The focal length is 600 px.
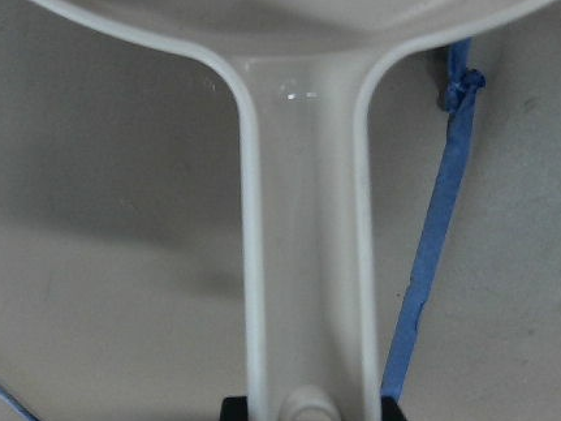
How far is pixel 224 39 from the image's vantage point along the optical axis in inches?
6.99

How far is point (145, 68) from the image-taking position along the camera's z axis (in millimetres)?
224

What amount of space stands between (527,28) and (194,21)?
125 millimetres

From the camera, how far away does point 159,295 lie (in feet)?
0.81

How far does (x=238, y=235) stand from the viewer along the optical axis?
0.24 metres

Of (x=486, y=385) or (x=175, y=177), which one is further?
(x=486, y=385)

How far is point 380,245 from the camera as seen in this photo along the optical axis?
24.8 centimetres

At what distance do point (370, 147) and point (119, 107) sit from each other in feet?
0.32

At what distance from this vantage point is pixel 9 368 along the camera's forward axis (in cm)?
25.3

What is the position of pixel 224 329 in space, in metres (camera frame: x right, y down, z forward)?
(-0.024, 0.050, 0.254)

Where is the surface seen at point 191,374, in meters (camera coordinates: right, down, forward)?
(-0.038, 0.071, 0.259)

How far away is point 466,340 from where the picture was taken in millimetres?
262

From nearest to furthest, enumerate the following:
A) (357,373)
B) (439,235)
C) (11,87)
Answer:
(357,373) → (11,87) → (439,235)

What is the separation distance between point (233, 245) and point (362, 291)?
0.339 feet

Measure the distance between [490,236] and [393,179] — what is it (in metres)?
0.05

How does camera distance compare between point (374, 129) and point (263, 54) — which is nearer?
point (263, 54)

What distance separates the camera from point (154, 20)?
0.18 metres

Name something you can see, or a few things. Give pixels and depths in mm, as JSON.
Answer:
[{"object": "dustpan handle", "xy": [306, 232], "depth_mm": 152}]
